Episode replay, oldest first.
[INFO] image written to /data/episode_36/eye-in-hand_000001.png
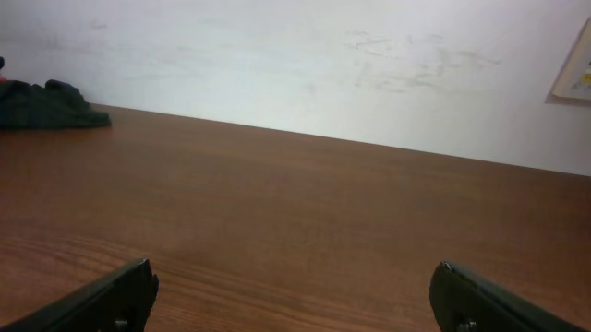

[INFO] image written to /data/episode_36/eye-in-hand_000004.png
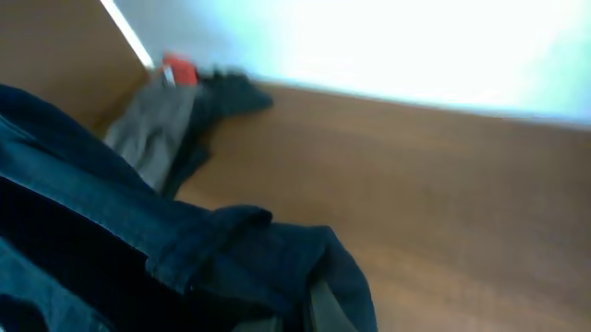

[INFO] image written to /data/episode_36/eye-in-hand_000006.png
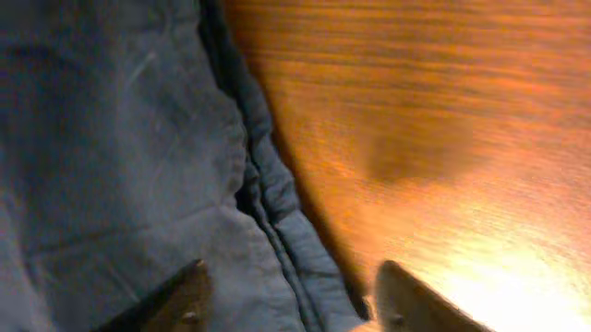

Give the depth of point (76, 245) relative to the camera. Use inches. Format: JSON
{"answer_in": 7.4}
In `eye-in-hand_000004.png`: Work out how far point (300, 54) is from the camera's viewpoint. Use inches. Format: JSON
{"answer_in": 32.9}
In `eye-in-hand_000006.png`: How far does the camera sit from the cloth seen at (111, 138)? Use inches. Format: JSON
{"answer_in": 6.8}
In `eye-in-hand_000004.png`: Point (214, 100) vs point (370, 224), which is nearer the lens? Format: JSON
{"answer": "point (370, 224)"}
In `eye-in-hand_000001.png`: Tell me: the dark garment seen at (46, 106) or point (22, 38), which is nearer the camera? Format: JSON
{"answer": "dark garment seen at (46, 106)"}
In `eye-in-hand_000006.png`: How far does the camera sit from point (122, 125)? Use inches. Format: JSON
{"answer_in": 6.6}
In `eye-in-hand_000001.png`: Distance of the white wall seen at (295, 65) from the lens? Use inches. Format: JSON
{"answer_in": 22.7}
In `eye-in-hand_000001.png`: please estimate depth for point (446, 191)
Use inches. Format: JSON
{"answer_in": 18.7}
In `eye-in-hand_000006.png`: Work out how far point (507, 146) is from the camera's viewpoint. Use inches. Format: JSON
{"answer_in": 4.1}
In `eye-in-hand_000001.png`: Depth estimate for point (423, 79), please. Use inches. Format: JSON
{"answer_in": 21.5}
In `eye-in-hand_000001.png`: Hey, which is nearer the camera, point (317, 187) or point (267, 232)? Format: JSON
{"answer": "point (267, 232)"}
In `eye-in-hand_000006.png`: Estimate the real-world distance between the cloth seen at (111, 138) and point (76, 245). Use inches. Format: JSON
{"answer_in": 3.0}
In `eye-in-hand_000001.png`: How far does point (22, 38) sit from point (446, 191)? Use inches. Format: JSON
{"answer_in": 36.3}
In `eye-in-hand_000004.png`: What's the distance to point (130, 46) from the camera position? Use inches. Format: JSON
{"answer_in": 41.8}
